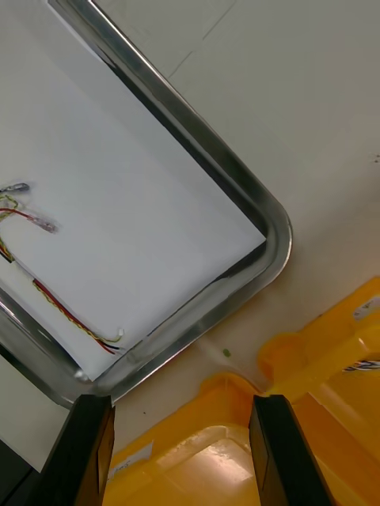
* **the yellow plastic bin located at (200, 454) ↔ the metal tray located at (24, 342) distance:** 204 millimeters
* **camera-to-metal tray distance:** 281 millimeters
